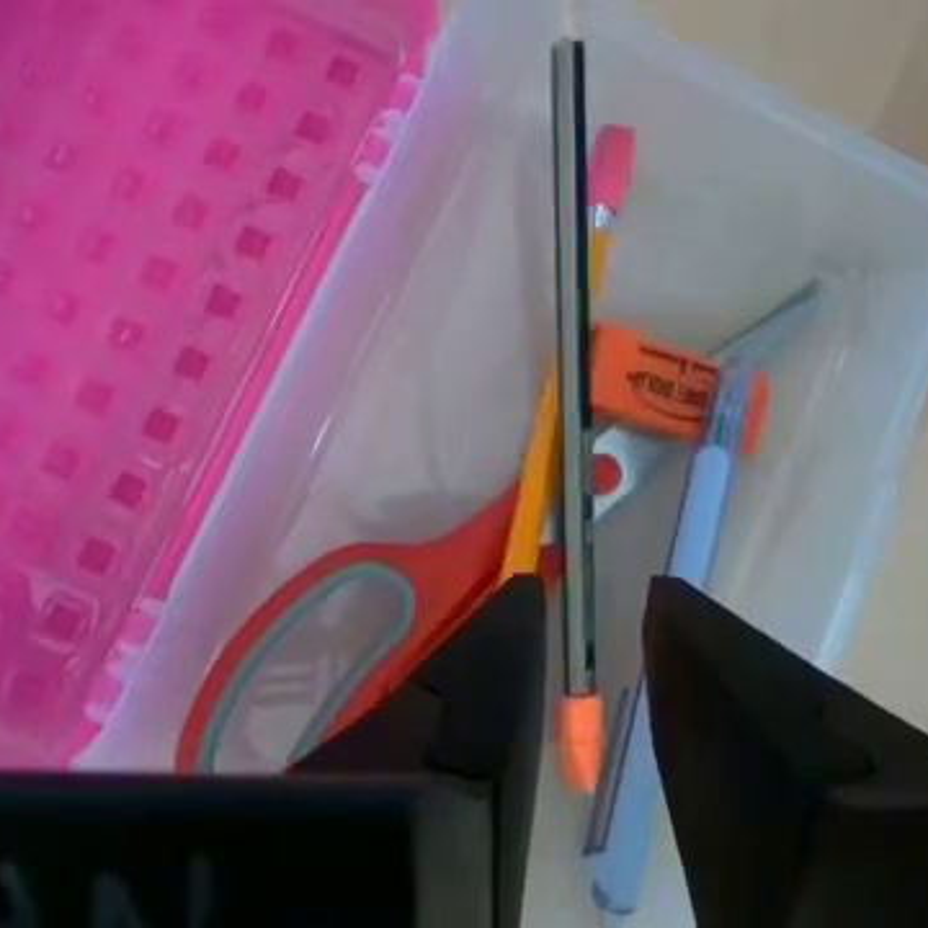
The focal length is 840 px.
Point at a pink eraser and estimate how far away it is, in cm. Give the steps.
Location: (612, 145)
Edges: (608, 207), (614, 124)
Apparent size = √((614 − 608)² + (207 − 124)²) = 83 px
True size ≈ 2.1 cm
Distance = focal length × true size ÷ apparent size = 840 × 2.1 ÷ 83 = 21.3 cm
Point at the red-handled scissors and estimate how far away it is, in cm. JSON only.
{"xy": [310, 666], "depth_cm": 20.5}
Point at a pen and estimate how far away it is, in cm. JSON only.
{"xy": [619, 836], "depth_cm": 20.5}
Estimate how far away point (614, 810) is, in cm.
20.6
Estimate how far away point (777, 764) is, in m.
0.061
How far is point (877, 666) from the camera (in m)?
0.222
